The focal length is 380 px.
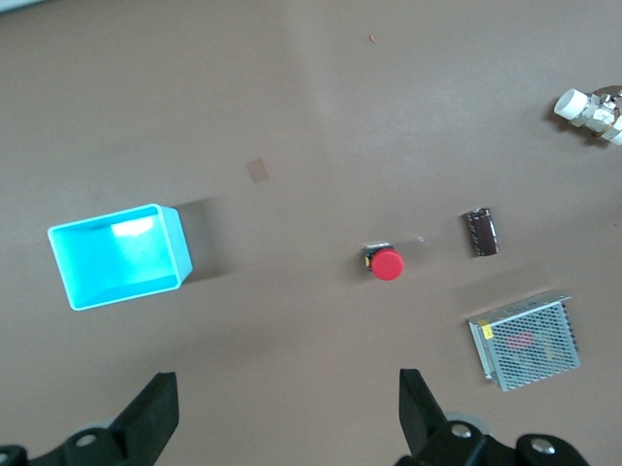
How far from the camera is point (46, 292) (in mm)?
545

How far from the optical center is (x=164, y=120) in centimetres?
51.4

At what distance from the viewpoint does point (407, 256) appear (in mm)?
532

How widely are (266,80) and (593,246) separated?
1.672ft

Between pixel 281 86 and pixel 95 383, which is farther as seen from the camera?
pixel 95 383

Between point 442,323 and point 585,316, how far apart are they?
0.206 meters

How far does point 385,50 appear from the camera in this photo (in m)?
0.499

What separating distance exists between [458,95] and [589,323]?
37.8 centimetres

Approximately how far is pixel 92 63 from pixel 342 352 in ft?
1.744

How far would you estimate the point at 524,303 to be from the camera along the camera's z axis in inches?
20.63

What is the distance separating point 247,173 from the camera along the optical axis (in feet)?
1.709

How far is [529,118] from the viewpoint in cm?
50.6

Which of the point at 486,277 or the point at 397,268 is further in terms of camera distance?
the point at 486,277

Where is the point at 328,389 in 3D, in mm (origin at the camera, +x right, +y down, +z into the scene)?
(22, 226, 556)

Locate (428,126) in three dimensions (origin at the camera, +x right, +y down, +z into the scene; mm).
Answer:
(155, -150, 510)

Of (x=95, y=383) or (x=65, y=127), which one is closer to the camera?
(x=65, y=127)

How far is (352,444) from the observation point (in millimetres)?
566
